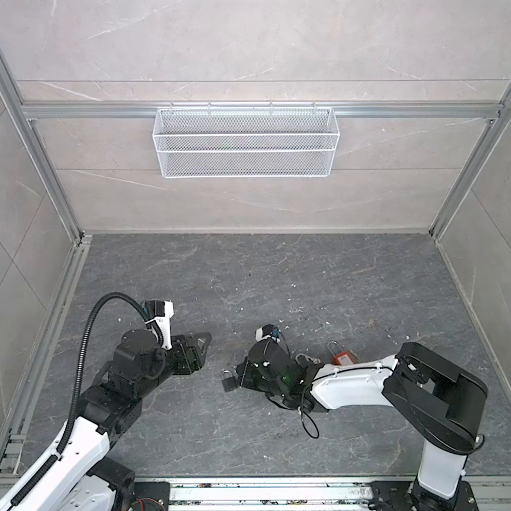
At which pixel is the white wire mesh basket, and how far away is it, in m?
(191, 148), 1.023 m
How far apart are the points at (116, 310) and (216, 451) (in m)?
0.466
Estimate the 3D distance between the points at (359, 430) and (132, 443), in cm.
50.4
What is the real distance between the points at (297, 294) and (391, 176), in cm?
44.4
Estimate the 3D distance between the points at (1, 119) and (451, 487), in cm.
117.8
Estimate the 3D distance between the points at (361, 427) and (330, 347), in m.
0.196
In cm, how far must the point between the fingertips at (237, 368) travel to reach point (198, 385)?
10.1
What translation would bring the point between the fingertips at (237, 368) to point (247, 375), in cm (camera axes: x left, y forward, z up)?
-2.1, -10.3, 1.4
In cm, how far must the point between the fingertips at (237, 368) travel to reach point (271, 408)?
11.9
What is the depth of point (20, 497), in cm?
45.1
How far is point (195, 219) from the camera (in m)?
1.244
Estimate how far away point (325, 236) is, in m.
1.223
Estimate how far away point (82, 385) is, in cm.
54.9
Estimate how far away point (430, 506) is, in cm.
64.3
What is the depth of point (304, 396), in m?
0.676
